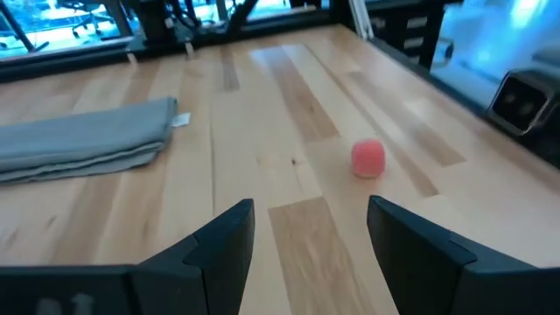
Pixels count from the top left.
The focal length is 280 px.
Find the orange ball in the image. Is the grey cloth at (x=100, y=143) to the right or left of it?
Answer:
left
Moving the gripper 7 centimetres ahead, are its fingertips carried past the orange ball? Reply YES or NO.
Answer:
NO
